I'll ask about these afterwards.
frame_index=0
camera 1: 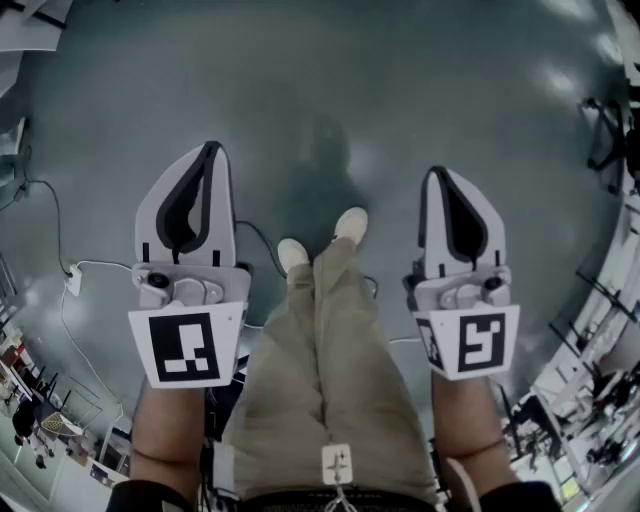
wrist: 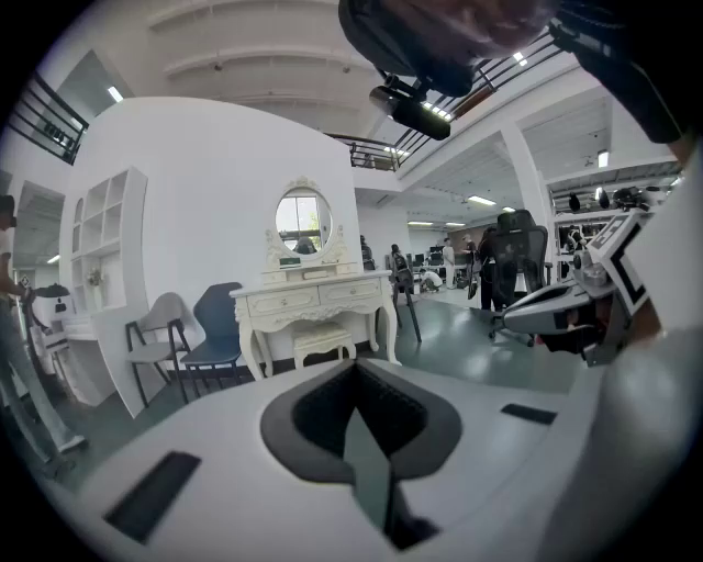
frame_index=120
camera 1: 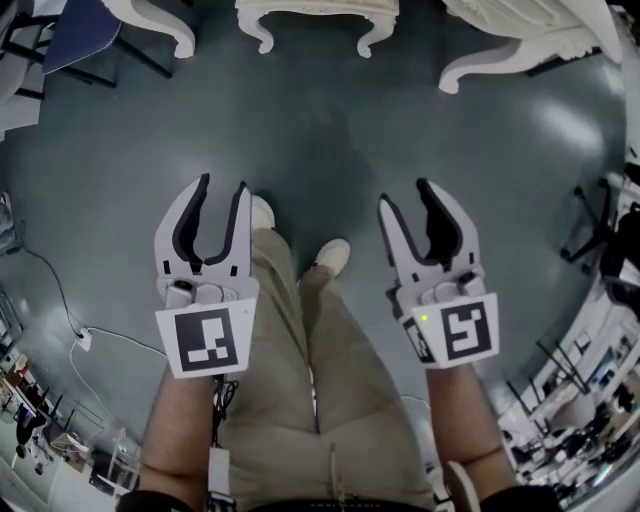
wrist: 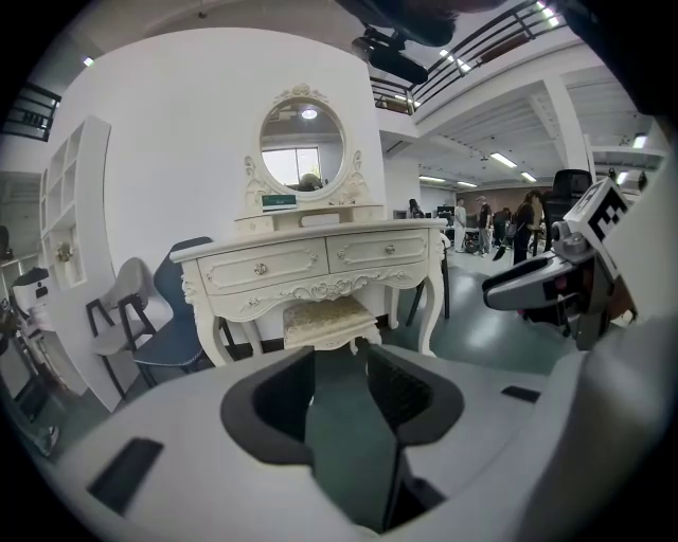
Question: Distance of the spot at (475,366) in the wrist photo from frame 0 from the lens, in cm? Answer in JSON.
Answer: {"value_cm": 93.2}

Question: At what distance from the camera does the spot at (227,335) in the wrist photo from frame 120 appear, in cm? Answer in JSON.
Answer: {"value_cm": 73.7}

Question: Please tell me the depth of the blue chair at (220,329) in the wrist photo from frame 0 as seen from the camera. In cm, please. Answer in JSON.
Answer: {"value_cm": 93.8}

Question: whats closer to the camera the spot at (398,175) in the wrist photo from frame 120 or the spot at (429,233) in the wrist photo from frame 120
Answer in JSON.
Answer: {"value": "spot at (429,233) in the wrist photo from frame 120"}

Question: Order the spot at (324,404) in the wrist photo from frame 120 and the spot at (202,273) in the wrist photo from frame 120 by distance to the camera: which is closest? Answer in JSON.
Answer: {"value": "spot at (202,273) in the wrist photo from frame 120"}

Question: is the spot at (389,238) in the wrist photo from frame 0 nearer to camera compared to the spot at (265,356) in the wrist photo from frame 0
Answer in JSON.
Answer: {"value": false}

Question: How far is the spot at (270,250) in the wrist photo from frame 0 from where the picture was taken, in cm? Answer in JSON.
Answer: {"value_cm": 108.1}

